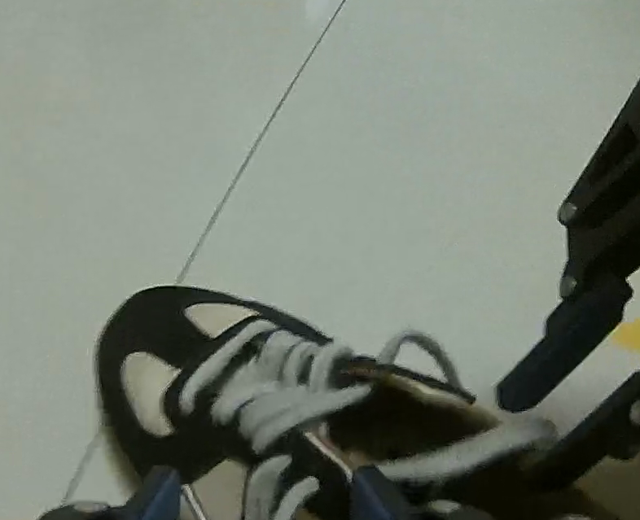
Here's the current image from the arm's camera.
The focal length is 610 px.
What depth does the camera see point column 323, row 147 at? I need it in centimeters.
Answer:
Around 42.2 cm
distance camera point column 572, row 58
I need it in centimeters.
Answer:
Around 53.4 cm
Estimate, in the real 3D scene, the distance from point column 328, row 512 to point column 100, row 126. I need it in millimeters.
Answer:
Around 360 mm
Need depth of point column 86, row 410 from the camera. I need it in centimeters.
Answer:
Around 28.5 cm
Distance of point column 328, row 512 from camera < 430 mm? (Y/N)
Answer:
Y
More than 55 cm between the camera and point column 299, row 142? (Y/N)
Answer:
N
